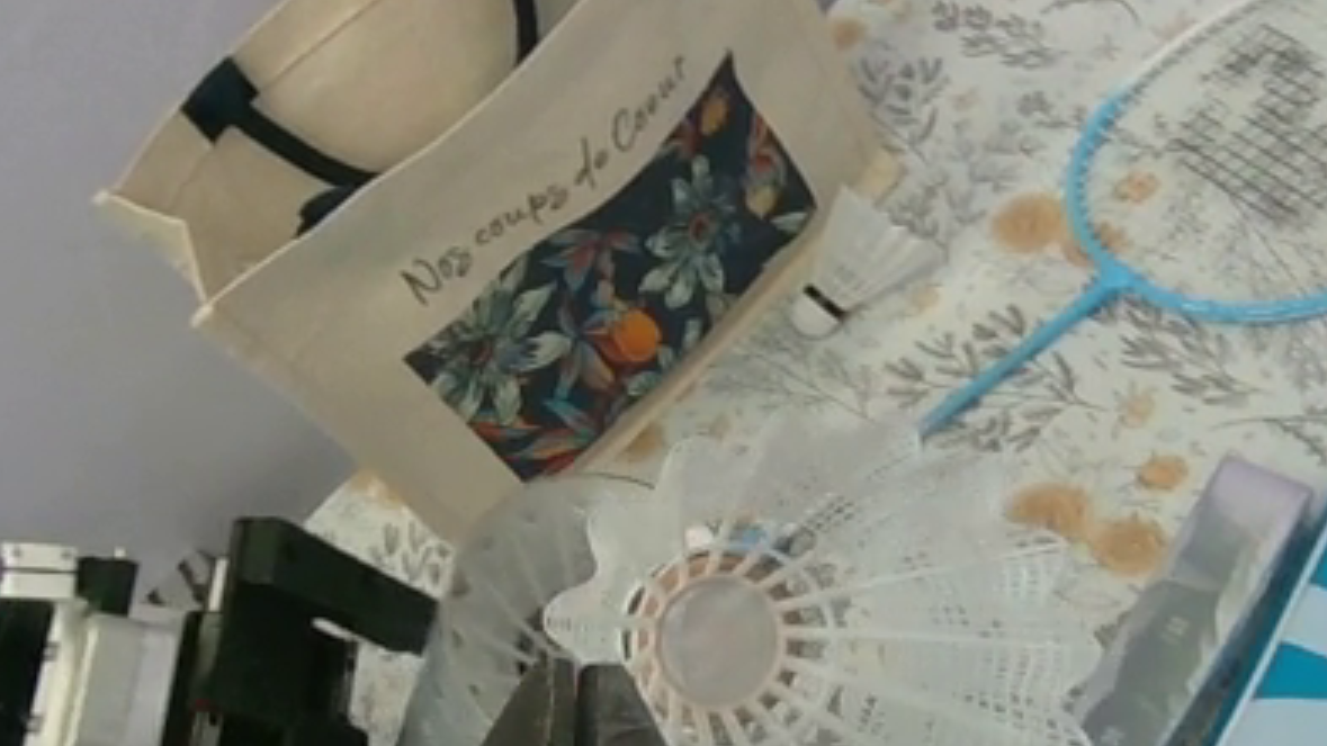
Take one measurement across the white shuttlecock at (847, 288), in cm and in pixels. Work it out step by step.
Real size: about 7.8 cm
Opposite edges: (817, 334), (894, 219)
Size in the image = sqrt((894 - 817)^2 + (334 - 219)^2) = 138 px
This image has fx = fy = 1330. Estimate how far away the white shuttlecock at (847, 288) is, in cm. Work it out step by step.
Depth = focal length * real size / size in the image = 1330 * 7.8 / 138 = 75.2 cm
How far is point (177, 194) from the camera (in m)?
0.678
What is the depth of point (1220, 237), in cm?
64.3
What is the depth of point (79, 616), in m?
0.355
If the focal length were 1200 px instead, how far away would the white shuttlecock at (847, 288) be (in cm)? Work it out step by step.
Depth = focal length * real size / size in the image = 1200 * 7.8 / 138 = 67.8 cm
